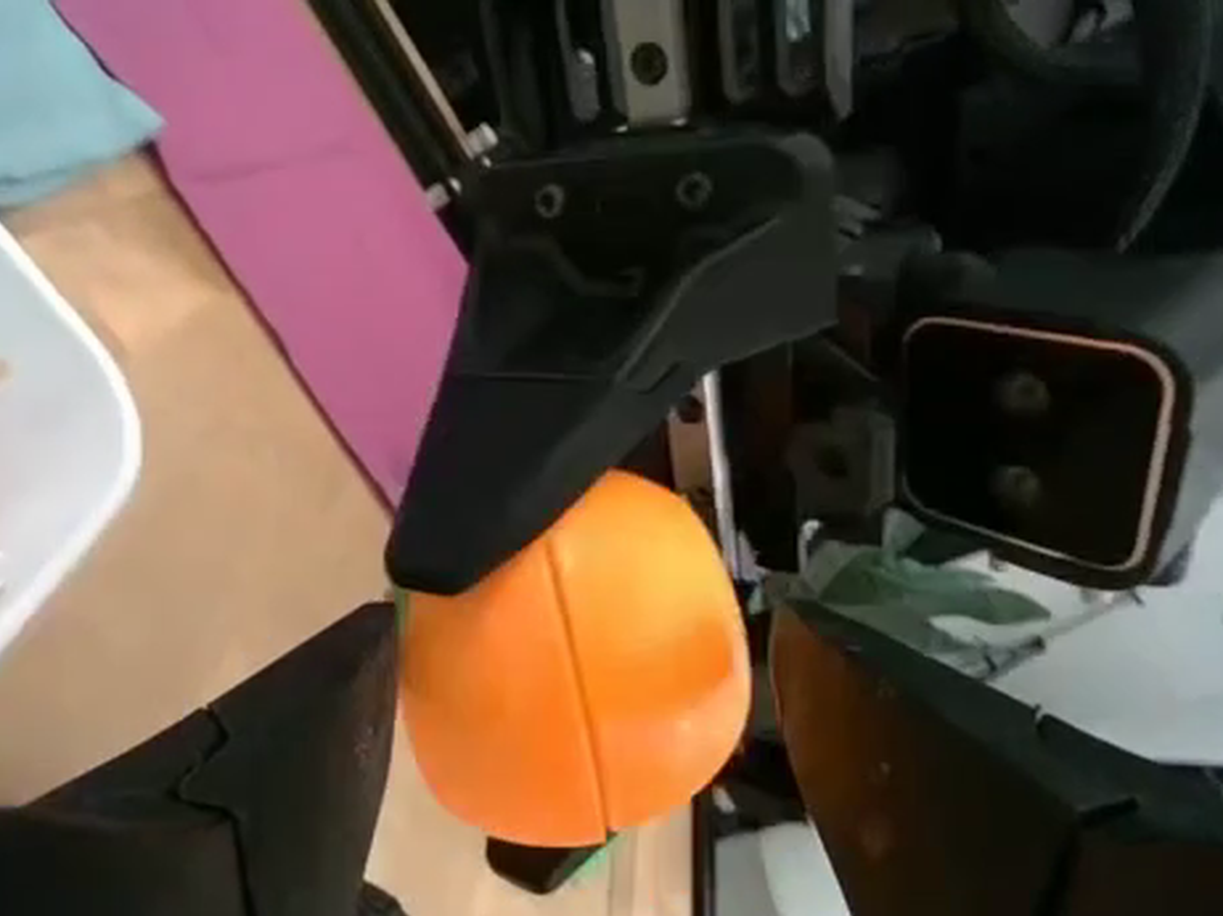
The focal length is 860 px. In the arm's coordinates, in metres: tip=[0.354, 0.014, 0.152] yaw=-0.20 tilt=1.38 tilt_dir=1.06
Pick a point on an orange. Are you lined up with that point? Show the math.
Orange: at (575, 665)
Going straight down, the gripper lands at: (566, 634)
Error right in the image ≈ 0.003 m
Error up in the image ≈ -0.004 m
Image right, in the arm's axes = (cos(yaw), sin(yaw)) = (cos(-0.20), sin(-0.20)) = (0.980, -0.199)
Image up, in the arm's axes = (-sin(yaw), cos(yaw)) = (0.199, 0.980)
Move = error right · image right + error up · image up = 0.003 · (0.980, -0.199) + (-0.004) · (0.199, 0.980) = (0.002, -0.005) m
New position = tip + move = (0.354, 0.014) + (0.002, -0.005) = (0.356, 0.009) m
Length of the move = √(0.002² + (-0.005)²) = 0.005 m
Lined up (within 0.02 m)? 0.005 < 0.02, so yes
